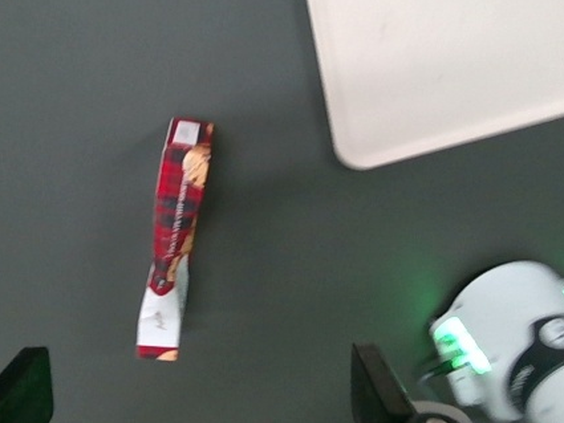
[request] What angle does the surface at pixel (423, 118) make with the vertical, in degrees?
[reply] 89°
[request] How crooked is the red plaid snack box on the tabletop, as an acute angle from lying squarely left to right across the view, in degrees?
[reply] 77°
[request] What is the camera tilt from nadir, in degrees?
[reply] 29°
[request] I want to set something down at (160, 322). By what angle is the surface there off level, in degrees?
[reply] 8°
